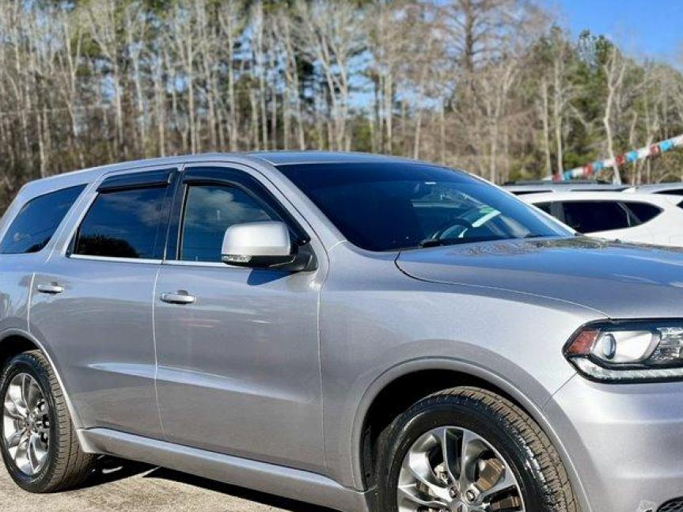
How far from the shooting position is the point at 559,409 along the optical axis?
311 cm

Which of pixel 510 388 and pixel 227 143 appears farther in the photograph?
pixel 227 143

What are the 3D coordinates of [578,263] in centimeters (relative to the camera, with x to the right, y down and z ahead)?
(90, 3, 362)

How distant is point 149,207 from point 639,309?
277 centimetres

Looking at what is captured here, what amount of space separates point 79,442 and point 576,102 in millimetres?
63085

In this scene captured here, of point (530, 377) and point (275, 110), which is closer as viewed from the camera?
point (530, 377)

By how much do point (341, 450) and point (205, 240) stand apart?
1.34 meters

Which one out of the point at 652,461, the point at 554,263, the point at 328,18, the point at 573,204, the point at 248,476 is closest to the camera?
the point at 652,461

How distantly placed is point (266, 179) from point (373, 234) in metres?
0.64

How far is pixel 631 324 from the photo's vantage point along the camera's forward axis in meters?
3.11

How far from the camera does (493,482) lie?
3.39 metres

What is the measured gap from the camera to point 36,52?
216 feet

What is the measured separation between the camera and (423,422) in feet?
11.5

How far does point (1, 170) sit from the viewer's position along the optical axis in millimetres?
57303

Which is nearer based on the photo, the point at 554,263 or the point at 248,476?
the point at 554,263

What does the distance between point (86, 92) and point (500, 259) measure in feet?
221

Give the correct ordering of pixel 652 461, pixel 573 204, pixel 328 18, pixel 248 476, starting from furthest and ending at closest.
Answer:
1. pixel 328 18
2. pixel 573 204
3. pixel 248 476
4. pixel 652 461

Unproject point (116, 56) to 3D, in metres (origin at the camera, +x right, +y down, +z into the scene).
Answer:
(-15.45, -13.79, 68.67)

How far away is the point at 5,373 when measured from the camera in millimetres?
5852

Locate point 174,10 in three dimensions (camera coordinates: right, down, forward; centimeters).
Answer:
(-1152, -1704, 6867)

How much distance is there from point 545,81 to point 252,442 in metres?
56.3

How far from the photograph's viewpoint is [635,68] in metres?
61.6

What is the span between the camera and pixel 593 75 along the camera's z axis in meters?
66.3
